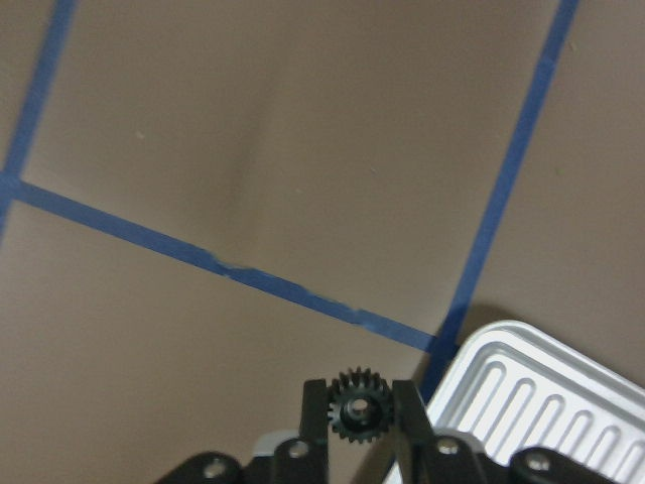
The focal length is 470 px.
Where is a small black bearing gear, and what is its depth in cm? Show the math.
Pixel: (361, 412)
Edge pixels: (360, 368), (360, 442)
Span in the image = 442 - 368 = 74 px
Actual span: about 2.4 cm
Depth = focal length * actual span / span in the image = 470 * 2.4 / 74 = 15.2 cm
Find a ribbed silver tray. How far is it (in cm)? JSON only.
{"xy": [516, 390], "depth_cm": 26.1}
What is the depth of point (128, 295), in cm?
24.5
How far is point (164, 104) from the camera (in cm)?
23.7
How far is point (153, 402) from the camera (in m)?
0.251
